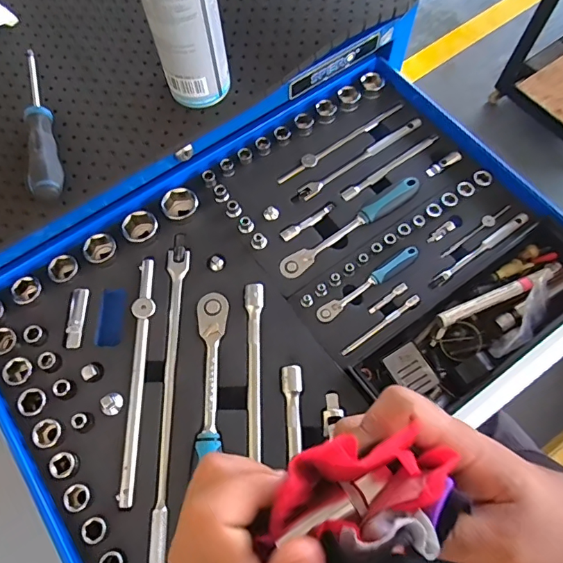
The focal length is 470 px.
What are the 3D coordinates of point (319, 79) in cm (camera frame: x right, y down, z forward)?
(4.5, -23.9, 56.1)

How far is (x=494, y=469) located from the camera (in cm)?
22.5

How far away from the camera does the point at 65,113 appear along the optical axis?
50.8 cm

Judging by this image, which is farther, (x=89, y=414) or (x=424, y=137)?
(x=424, y=137)

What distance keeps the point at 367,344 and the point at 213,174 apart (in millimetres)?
267

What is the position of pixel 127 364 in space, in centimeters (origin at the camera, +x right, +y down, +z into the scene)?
(-15.7, 8.5, 47.6)

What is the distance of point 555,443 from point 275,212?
3.754 feet

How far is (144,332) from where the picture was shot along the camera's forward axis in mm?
490

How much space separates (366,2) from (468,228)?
0.919 ft

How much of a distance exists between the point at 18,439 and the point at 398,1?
0.615 metres

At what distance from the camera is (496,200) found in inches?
21.35

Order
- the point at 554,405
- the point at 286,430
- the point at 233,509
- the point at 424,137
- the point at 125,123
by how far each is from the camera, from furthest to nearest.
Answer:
the point at 554,405 → the point at 424,137 → the point at 125,123 → the point at 286,430 → the point at 233,509

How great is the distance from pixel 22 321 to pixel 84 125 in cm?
21.9

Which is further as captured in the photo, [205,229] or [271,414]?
[205,229]

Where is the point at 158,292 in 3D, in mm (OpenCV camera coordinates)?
(-133, 12, 505)

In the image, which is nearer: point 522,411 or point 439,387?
point 439,387

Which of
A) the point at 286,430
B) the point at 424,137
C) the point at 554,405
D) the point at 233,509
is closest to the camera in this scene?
the point at 233,509

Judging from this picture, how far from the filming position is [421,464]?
8.82 inches

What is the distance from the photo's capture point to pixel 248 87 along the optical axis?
512 millimetres

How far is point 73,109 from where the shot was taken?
0.510 m

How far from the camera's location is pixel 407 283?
50.5 cm

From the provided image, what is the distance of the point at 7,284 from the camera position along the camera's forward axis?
1.628 ft

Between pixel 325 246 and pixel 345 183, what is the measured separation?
8.8cm
